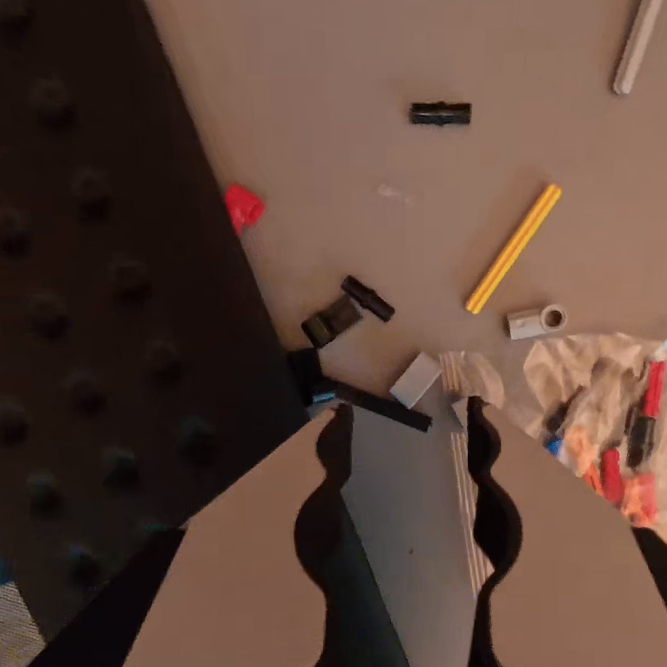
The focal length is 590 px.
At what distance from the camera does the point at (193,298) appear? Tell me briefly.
The estimated depth of the point at (193,298) from the camera is 0.163 m.

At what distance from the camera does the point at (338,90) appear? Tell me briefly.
The estimated depth of the point at (338,90) from the camera is 0.177 m.

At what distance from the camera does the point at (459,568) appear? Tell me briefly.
The estimated depth of the point at (459,568) from the camera is 0.165 m.

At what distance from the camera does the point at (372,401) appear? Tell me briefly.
The estimated depth of the point at (372,401) from the camera is 0.169 m.

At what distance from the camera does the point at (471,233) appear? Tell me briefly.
The estimated depth of the point at (471,233) from the camera is 0.170 m.

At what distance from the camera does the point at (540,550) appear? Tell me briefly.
The estimated depth of the point at (540,550) from the camera is 0.081 m.

